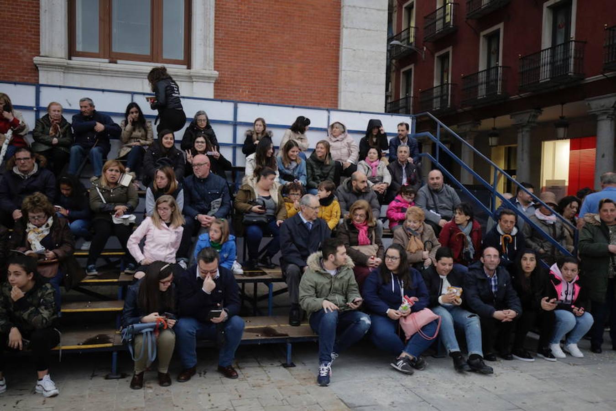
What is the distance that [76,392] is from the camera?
5039mm

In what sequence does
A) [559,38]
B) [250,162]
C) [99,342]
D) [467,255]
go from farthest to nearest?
[559,38] → [250,162] → [467,255] → [99,342]

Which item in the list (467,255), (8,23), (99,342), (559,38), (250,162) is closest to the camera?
(99,342)

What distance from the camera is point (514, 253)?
7023 mm

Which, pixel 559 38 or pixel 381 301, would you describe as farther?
pixel 559 38

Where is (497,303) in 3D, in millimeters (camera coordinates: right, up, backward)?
(2330, -1206, -6430)

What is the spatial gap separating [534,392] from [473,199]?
402 centimetres

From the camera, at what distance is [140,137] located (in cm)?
895

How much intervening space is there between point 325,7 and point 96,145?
255 inches

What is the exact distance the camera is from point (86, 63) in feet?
34.8

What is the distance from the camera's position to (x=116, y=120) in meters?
9.79

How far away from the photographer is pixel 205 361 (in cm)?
602

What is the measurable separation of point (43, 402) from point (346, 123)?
807cm

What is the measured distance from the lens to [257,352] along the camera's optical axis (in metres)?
6.43

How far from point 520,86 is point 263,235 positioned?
16.6 m

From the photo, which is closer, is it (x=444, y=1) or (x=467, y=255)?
(x=467, y=255)

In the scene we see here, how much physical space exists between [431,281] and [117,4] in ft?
29.3

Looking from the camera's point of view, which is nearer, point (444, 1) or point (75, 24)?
point (75, 24)

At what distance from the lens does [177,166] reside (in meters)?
8.12

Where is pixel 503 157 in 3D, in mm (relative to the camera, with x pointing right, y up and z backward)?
(9777, 2384, -26094)

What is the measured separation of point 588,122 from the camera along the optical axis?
797 inches

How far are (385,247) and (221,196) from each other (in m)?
2.96

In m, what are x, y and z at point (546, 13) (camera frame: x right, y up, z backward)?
(9.14, 7.38, -20.02)
